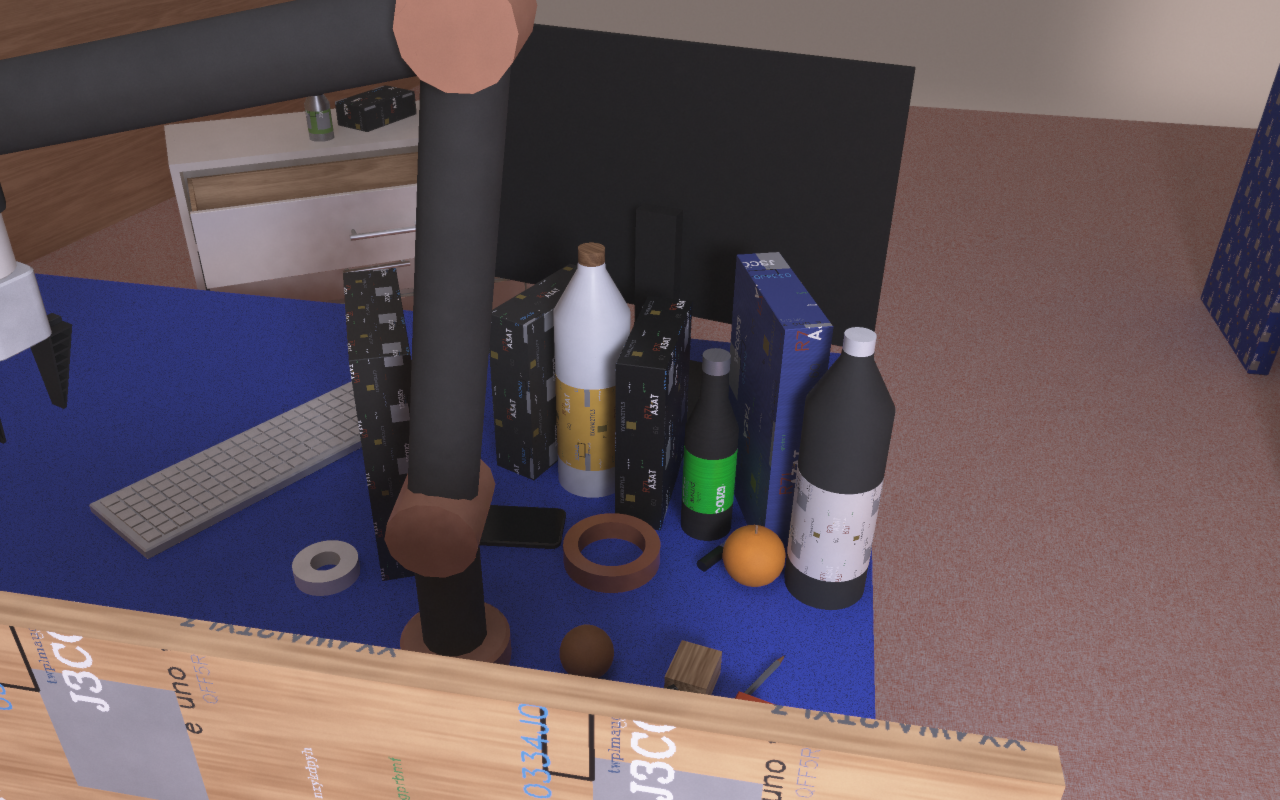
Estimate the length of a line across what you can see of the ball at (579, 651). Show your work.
Real size: about 5.1 cm
Opposite edges: (560, 651), (613, 651)
Size in the image = 613 - 560 = 53 px
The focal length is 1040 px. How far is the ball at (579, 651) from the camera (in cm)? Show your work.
Depth = focal length * real size / size in the image = 1040 * 5.1 / 53 = 100.1 cm
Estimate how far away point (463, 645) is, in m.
0.993
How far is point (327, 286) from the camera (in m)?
2.144
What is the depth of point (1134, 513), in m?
2.402
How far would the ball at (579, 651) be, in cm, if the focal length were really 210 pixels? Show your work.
Depth = focal length * real size / size in the image = 210 * 5.1 / 53 = 20.2 cm
